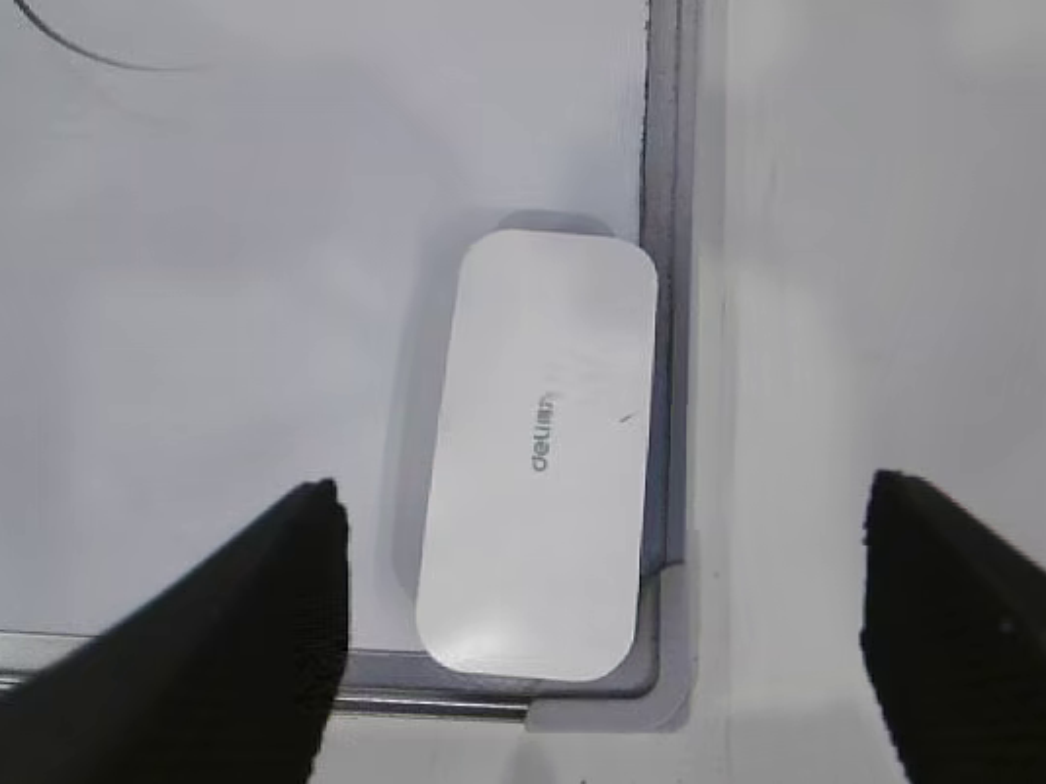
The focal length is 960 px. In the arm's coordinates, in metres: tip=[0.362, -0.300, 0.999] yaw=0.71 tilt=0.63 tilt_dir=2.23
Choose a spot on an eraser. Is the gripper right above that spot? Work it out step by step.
Eraser: pixel (536, 452)
Going straight down, the gripper lands at: (570, 538)
Error right in the picture ≈ -0.010 m
Error up in the picture ≈ 0.024 m
Picture right, in the arm's axes = (cos(yaw), sin(yaw)) = (cos(0.71), sin(0.71)) = (0.758, 0.652)
Picture up, in the arm's axes = (-sin(yaw), cos(yaw)) = (-0.652, 0.758)
Move = error right · picture right + error up · picture up = -0.010 · (0.758, 0.652) + 0.024 · (-0.652, 0.758) = (-0.023, 0.012) m
New position = tip + move = (0.362, -0.300) + (-0.023, 0.012) = (0.339, -0.288) m
Length of the move = √((-0.023)² + 0.012²) = 0.026 m
Lined up (within 0.02 m)? 0.026 ≥ 0.02, so no
